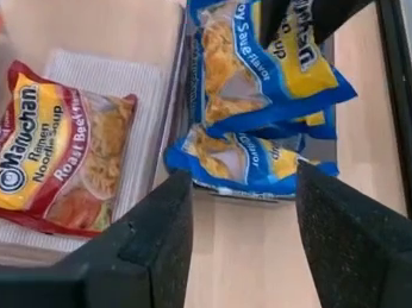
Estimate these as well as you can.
Prompt: Are my finger tips less than 10 centimetres off from the red packet at (69, 153)?
Response: no

